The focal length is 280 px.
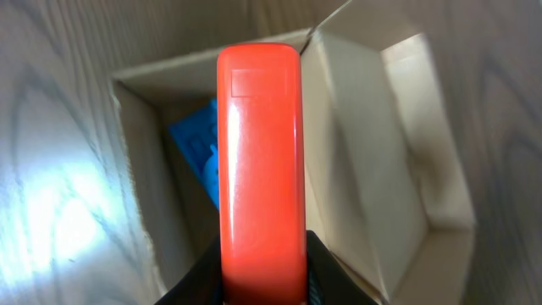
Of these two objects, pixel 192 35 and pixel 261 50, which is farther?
pixel 192 35

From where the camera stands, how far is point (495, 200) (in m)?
0.307

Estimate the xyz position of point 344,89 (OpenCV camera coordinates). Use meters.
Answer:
(0.056, -0.045, 0.201)

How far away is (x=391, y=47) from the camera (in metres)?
0.274

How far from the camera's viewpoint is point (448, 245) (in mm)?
244

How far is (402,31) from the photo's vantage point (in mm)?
261

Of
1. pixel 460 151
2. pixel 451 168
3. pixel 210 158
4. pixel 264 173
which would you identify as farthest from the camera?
pixel 460 151

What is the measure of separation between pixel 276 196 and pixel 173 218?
7.21 inches

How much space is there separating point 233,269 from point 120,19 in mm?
289

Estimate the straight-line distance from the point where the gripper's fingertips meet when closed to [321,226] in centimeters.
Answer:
19.2

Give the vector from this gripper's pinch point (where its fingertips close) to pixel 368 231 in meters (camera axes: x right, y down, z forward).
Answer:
(0.070, 0.021, 0.095)

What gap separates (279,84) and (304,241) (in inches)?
1.61

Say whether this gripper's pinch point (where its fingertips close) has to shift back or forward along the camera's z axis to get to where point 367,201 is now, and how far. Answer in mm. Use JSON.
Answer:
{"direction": "forward", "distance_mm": 101}

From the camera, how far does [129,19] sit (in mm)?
268

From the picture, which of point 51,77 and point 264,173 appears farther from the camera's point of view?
point 51,77

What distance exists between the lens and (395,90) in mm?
276

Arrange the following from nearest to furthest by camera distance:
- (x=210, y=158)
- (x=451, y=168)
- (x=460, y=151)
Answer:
(x=210, y=158)
(x=451, y=168)
(x=460, y=151)

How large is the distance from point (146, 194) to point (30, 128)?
166 mm

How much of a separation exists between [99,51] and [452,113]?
1.233 feet

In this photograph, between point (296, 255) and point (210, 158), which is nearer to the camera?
point (296, 255)

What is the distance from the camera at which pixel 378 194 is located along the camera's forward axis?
0.209 m

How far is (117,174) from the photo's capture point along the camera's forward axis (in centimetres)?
26.1

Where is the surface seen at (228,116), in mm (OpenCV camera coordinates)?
(-10, -9, 69)

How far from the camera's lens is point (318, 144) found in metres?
0.231

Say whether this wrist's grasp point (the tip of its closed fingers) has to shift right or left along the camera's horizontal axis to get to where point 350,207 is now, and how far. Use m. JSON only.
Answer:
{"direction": "right", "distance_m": 0.061}

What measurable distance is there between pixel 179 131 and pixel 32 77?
0.488 feet

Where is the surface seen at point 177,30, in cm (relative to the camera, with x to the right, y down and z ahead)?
(-9.1, -12.1, 27.3)
